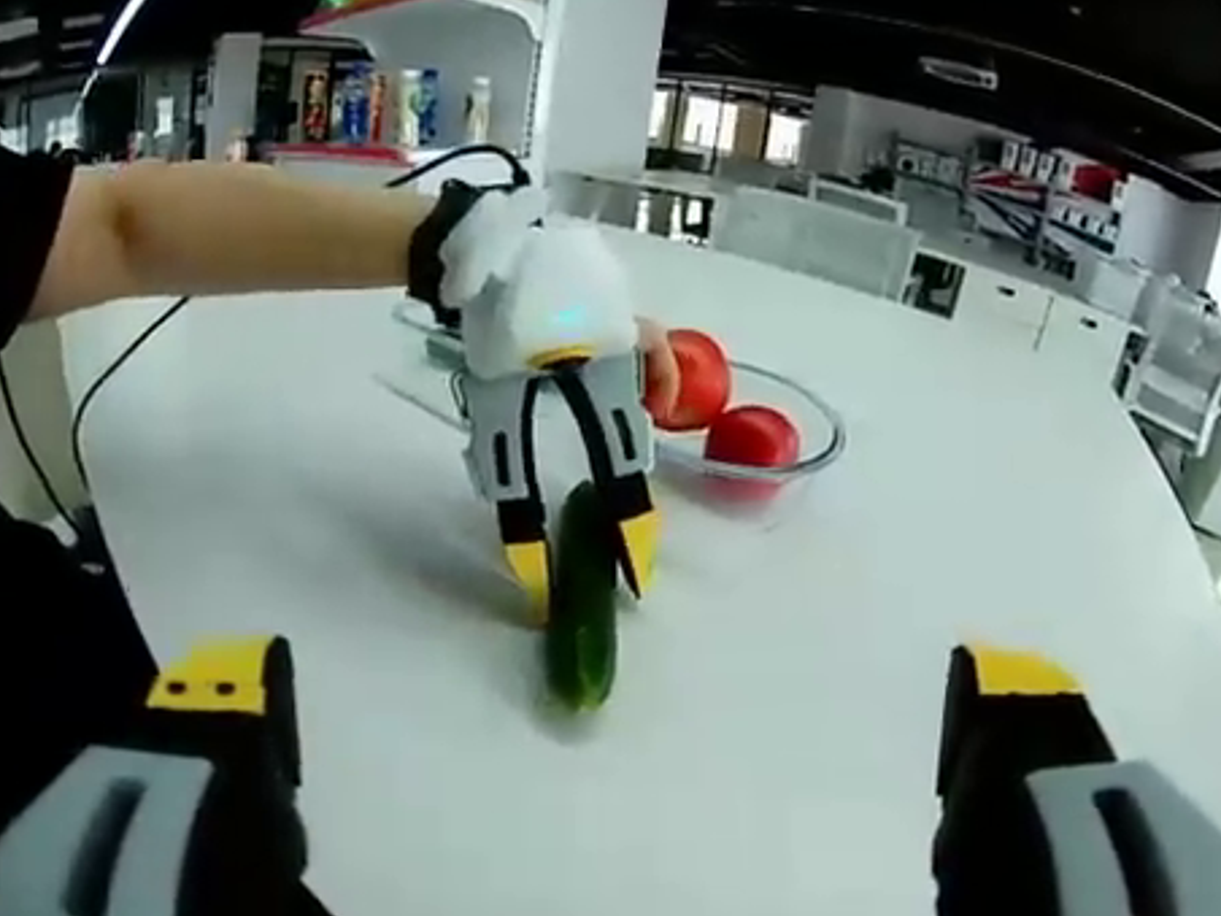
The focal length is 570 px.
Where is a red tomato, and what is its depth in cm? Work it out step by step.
Pixel: (703, 368)
Edges: (688, 427), (703, 334)
Size in pixels = √((703 − 688)² + (427 − 334)²) = 94 px
Physical size ≈ 6.7 cm
Distance from the camera = focal length × physical size / size in pixels = 570 × 6.7 / 94 = 40.6 cm
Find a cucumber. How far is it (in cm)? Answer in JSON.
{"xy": [584, 571], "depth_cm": 28.4}
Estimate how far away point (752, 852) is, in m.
0.167
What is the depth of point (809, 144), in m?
5.325
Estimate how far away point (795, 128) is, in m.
5.350
